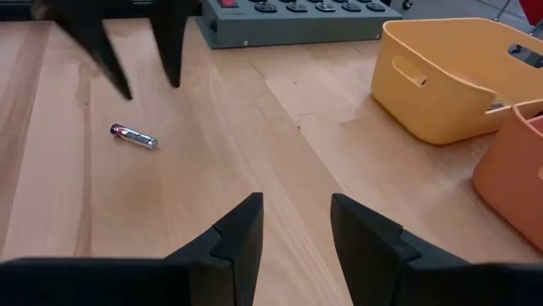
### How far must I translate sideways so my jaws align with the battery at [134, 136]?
Left by 12.8cm.

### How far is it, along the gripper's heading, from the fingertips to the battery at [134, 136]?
12.7cm.

